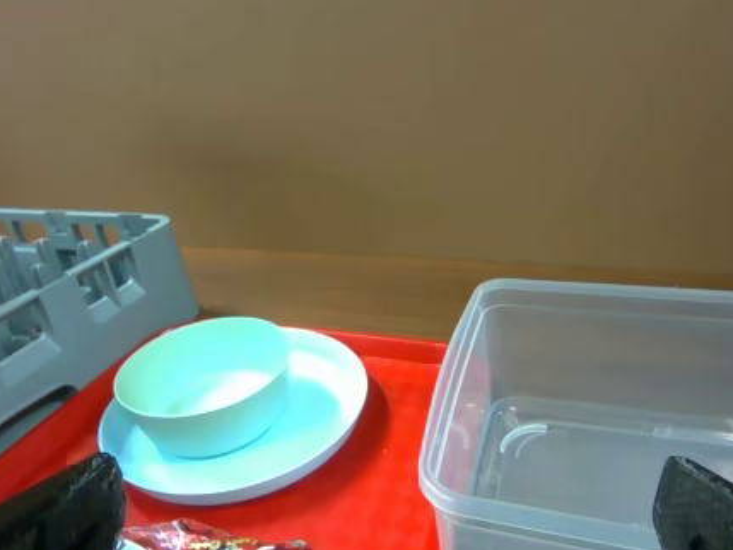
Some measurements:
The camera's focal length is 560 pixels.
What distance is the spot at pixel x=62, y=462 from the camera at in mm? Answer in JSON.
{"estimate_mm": 379}

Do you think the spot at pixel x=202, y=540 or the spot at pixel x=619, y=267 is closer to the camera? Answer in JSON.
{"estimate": "spot at pixel x=202, y=540"}

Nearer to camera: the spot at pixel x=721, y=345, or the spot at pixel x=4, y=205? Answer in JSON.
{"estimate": "spot at pixel x=721, y=345"}

